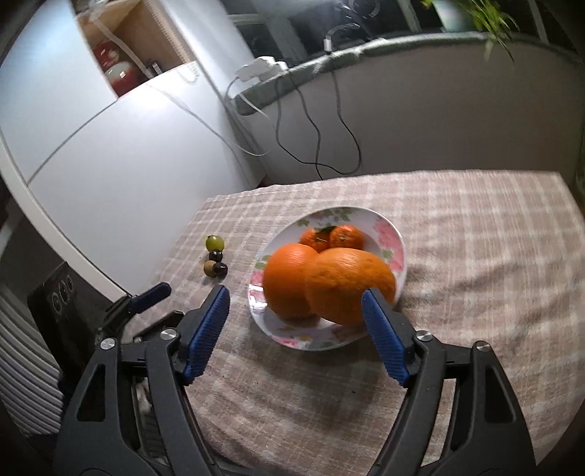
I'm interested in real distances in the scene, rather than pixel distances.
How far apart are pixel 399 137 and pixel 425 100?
13.8cm

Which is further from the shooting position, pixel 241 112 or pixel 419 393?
pixel 241 112

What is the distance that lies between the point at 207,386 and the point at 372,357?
0.641 ft

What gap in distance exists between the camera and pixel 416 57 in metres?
0.346

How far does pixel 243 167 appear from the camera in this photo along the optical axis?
2.481 feet

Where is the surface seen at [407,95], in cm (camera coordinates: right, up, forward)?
(28.0, 33.6, 43.1)

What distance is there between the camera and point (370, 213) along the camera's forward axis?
0.829 ft

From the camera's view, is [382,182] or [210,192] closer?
[382,182]

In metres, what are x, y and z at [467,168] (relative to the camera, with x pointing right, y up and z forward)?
(0.499, 0.181, 0.490)

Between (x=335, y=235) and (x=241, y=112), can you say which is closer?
(x=335, y=235)

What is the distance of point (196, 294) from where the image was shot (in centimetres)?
34.0

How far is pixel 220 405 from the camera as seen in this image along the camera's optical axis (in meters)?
0.187

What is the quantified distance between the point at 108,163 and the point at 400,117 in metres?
0.732

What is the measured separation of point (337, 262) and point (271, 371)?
0.144 meters

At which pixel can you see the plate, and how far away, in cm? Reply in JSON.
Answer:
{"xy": [397, 253], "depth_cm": 20.5}

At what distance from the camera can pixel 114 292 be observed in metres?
0.386

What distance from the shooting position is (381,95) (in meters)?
0.461

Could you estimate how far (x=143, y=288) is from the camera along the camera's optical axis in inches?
18.06
